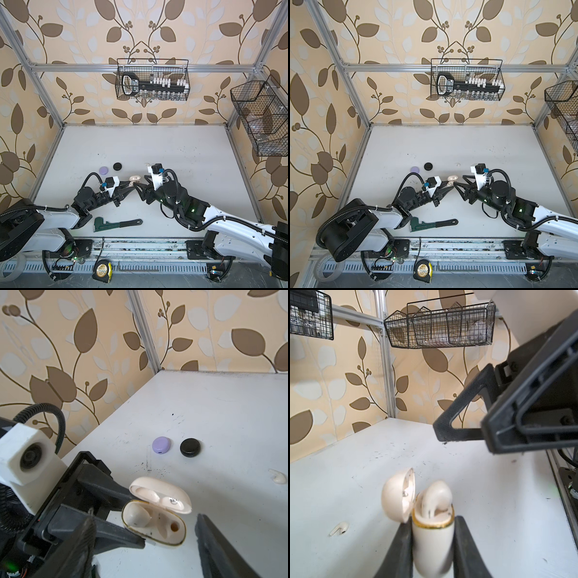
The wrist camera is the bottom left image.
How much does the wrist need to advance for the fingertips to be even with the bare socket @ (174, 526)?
24 millimeters
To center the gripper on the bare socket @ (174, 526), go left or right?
right
